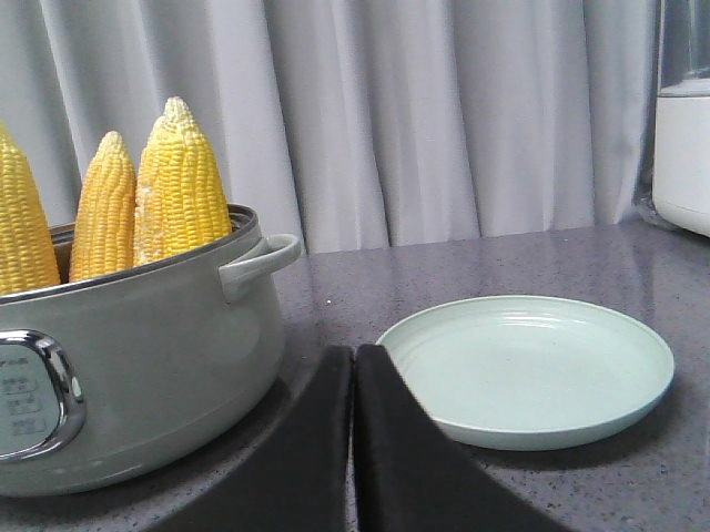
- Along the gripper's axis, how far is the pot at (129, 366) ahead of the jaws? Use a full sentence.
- Looking down the gripper's axis, the fingertips are behind the pot at (129, 366) by 16.5 cm.
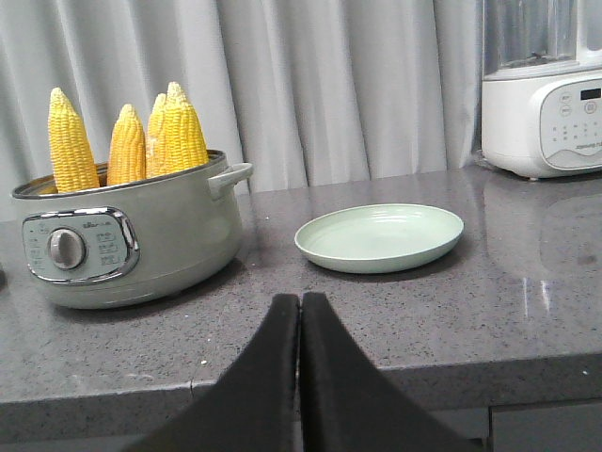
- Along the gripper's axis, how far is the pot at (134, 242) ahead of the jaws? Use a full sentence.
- Looking down the gripper's axis, the fingertips are behind the pot at (134, 242) by 31.9 cm.
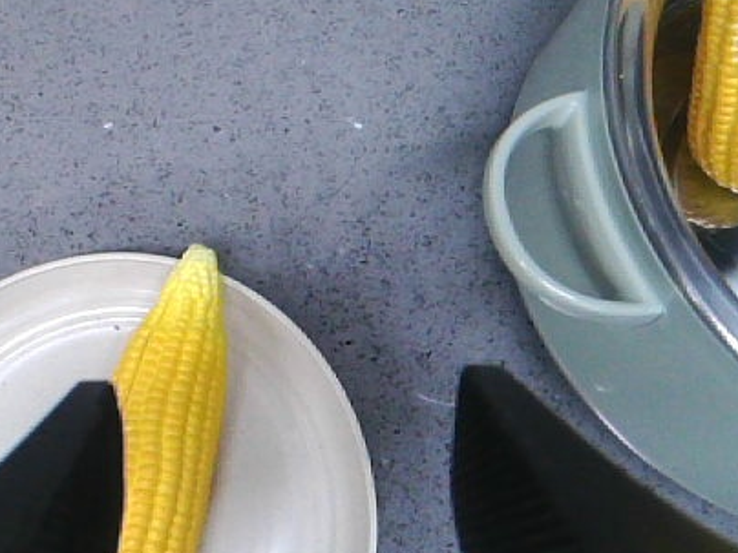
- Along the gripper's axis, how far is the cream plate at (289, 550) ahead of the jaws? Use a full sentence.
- Looking down the gripper's axis, the fingertips are behind the cream plate at (289, 550) by 17.4 cm.
